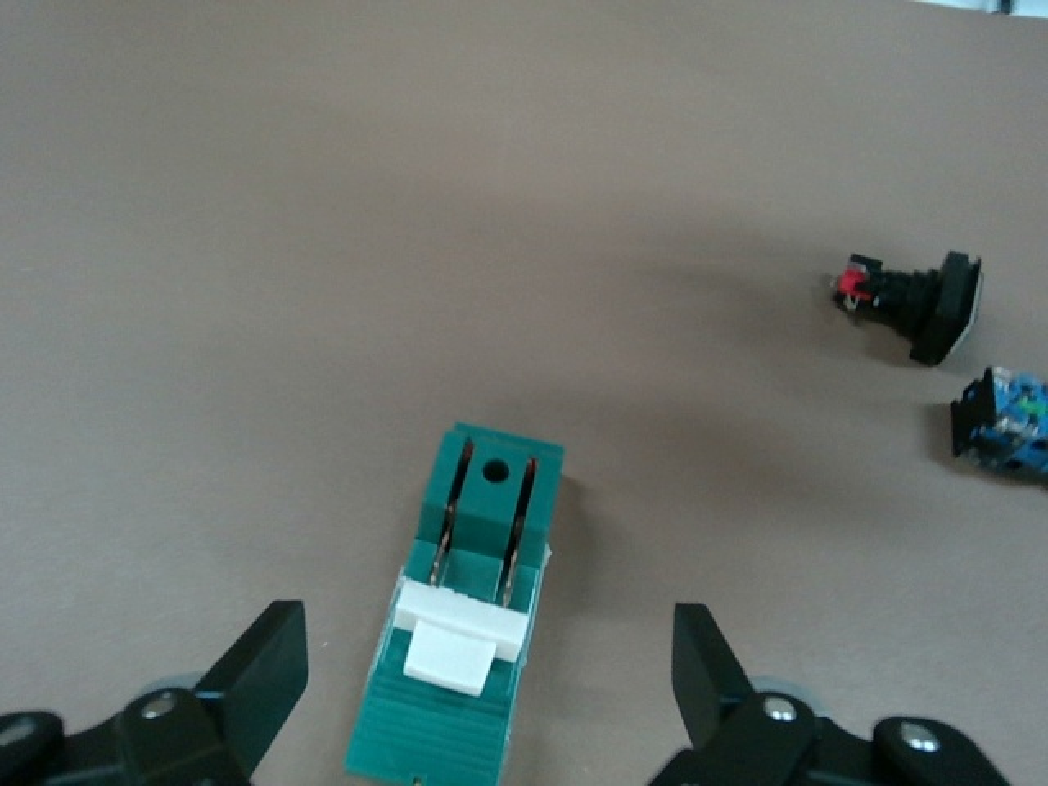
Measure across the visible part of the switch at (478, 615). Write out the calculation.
True size ~ 4.0 cm
Opposite edges: (394, 593), (530, 630)
Size in pixels = sqrt((530 - 394)**2 + (630 - 593)**2) = 141 px
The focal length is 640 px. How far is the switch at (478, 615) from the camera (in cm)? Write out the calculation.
Depth = focal length * true size / size in pixels = 640 * 4.0 / 141 = 18.2 cm
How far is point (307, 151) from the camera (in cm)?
35.7
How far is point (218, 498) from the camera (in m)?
0.240
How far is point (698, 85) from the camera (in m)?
0.440
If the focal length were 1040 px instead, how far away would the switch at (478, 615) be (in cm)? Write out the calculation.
Depth = focal length * true size / size in pixels = 1040 * 4.0 / 141 = 29.5 cm
